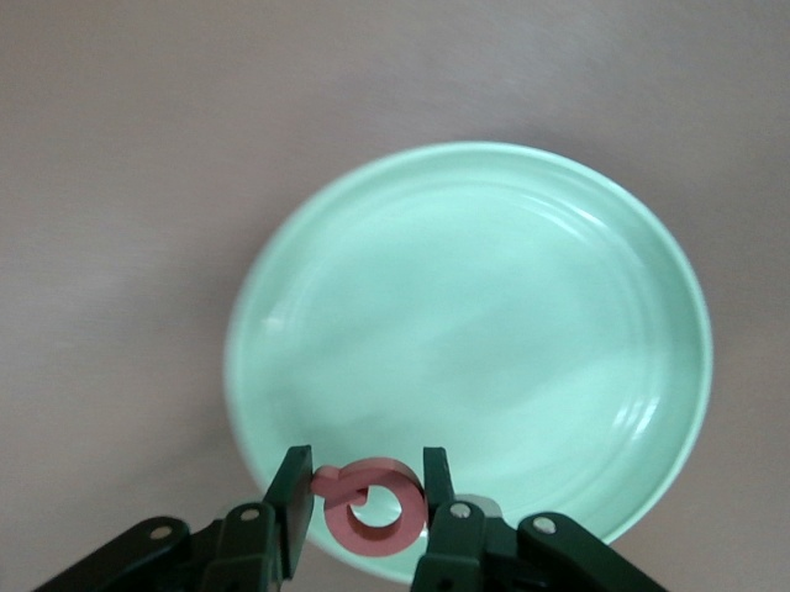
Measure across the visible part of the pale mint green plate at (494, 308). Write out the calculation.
Actual size ≈ 19.2 cm
Edge pixels: (239, 294), (711, 367)
Size in the image = √((711 − 239)² + (367 − 294)²) = 478 px
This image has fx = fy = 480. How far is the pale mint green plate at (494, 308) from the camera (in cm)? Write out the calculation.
Distance = focal length × actual size ÷ size in the image = 480 × 19.2 ÷ 478 = 19.3 cm
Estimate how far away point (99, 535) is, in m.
0.250
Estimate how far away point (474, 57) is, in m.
0.190
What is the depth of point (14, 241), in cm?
21.3
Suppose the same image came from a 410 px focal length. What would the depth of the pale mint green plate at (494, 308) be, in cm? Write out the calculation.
Distance = focal length × actual size ÷ size in the image = 410 × 19.2 ÷ 478 = 16.5 cm
